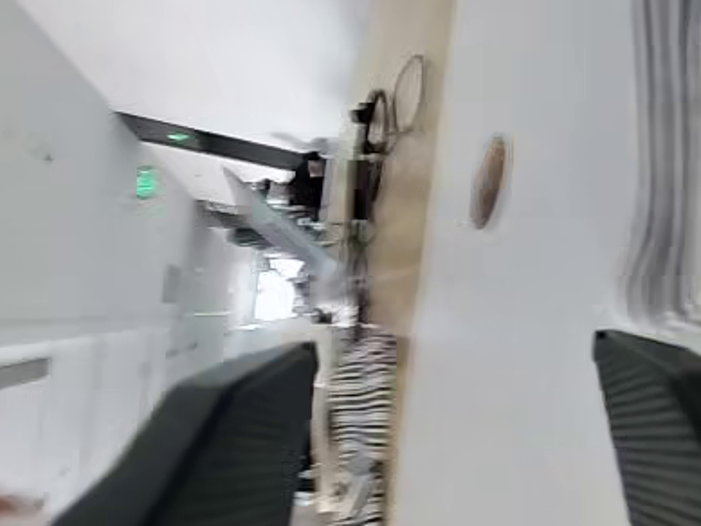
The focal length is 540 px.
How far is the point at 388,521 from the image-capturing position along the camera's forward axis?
438 millimetres

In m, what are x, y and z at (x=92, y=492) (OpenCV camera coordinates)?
(-0.028, 0.025, 0.061)

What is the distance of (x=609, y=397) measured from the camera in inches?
3.48

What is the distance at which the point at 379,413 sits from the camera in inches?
19.62

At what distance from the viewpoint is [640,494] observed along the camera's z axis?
0.246 ft

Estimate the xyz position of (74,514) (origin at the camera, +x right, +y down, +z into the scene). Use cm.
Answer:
(-2.9, 2.7, 5.9)

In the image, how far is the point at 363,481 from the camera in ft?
1.614

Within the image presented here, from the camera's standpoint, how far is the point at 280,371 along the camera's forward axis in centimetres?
8.4

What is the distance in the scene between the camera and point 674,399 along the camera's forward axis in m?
0.063

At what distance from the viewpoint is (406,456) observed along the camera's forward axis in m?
0.419

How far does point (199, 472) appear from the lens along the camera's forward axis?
62 mm

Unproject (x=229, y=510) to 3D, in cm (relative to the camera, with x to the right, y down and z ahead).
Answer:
(-1.5, 3.1, 6.7)
